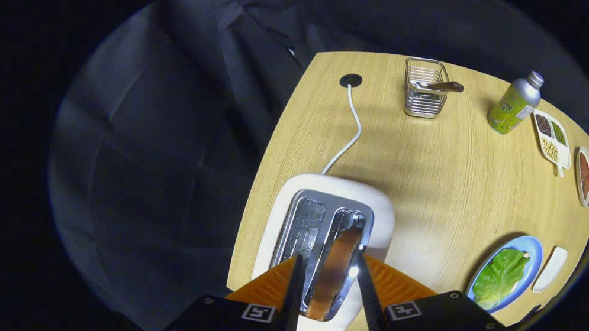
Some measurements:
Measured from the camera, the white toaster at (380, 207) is 15.9 centimeters away.
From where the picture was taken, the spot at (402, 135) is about 33.6 centimeters away.
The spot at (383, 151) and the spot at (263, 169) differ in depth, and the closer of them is the spot at (383, 151).
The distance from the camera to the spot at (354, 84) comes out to 43.4 centimeters.
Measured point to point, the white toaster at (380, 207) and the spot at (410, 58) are 34.3 centimeters apart.
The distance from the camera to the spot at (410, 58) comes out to 27.4 centimeters.
